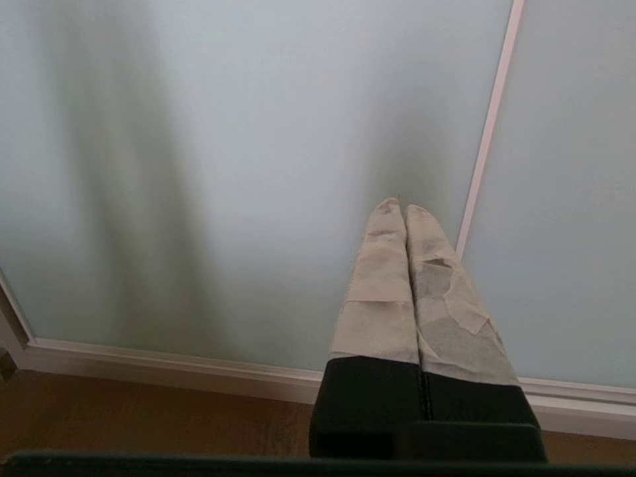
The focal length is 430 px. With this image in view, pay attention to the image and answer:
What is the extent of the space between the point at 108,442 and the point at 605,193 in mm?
917

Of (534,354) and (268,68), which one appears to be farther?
(534,354)

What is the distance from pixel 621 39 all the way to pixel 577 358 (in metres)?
0.54

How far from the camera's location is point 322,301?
2.374 feet

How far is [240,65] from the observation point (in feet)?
1.74

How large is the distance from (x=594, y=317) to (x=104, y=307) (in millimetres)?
866

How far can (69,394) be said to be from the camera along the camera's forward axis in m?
0.89

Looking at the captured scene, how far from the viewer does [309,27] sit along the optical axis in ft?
1.61

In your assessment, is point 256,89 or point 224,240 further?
point 224,240

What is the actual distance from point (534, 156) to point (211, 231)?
0.48m

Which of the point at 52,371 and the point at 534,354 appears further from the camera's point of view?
the point at 52,371

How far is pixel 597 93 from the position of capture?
473 mm

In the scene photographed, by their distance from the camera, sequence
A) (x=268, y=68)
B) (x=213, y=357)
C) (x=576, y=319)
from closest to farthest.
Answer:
(x=268, y=68) < (x=576, y=319) < (x=213, y=357)

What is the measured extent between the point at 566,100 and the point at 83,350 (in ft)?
3.12

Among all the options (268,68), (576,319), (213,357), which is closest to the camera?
(268,68)

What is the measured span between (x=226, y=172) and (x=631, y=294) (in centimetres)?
65.2

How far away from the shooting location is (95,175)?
2.156ft

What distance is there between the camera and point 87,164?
649 mm

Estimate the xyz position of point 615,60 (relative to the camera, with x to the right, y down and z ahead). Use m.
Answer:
(0.338, -0.204, 0.452)

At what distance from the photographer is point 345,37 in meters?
0.49

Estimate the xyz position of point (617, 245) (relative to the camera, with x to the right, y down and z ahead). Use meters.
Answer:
(0.437, 0.010, 0.581)

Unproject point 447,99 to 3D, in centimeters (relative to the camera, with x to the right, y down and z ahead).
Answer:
(15.6, -17.0, 50.8)

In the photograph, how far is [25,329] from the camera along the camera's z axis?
0.89 meters
